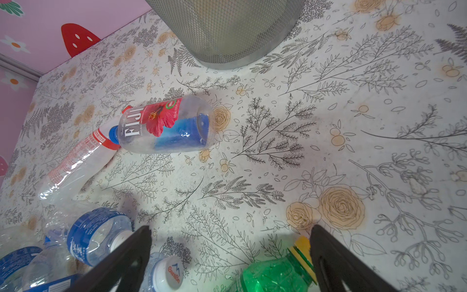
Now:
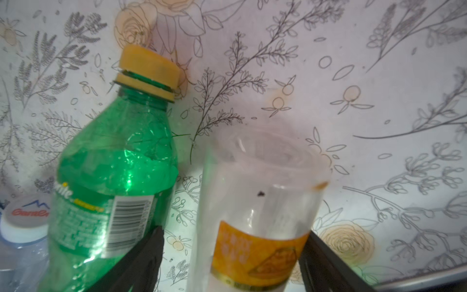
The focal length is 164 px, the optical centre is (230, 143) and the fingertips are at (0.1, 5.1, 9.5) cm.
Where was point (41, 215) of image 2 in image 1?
[176, 279]
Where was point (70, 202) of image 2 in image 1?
out of view
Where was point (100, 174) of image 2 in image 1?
out of view
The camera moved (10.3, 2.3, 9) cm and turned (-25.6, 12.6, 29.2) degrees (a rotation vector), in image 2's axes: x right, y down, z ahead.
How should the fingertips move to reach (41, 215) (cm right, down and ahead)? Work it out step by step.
Same point in image 1: (176, 279)
Lens distortion: small
With the camera's turn undone = (176, 279) rotated by (25.6, -12.6, -29.2) degrees = (198, 204)
Shift in x = 198 - 41 = 157 px
Pixels from centre = 198 - 230 = -32 px
Depth = (focal length * move right - pixels from centre * move ahead) / shift = (164 * 10.3 - (-32) * 9) / 157 = (1689.2 - (-288)) / 157 = 1977.2 / 157 = 12.6 cm
Right of the camera: about -14.6 cm
Down from the camera: about 5.2 cm
From the fingertips = (right, down, depth) - fingertips = (-14.6, 5.2, 12.6) - (0.1, 5.1, 9.5) = (-14.7, 0.1, 3.1) cm
Between the fingers? no
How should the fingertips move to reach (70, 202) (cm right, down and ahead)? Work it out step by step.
Same point in image 1: out of view, so can't triangulate
Estimated depth: about 7.5 cm
Right of the camera = (x - centre x) * depth / focal length = (70 - 230) * 7.5 / 164 = -7.3 cm
Down from the camera = (y - centre y) * depth / focal length = (202 - 143) * 7.5 / 164 = 2.7 cm
From the fingertips = (right, down, depth) - fingertips = (-7.3, 2.7, 7.5) - (0.1, 5.1, 9.5) = (-7.4, -2.4, -2.0) cm
Between the fingers? no
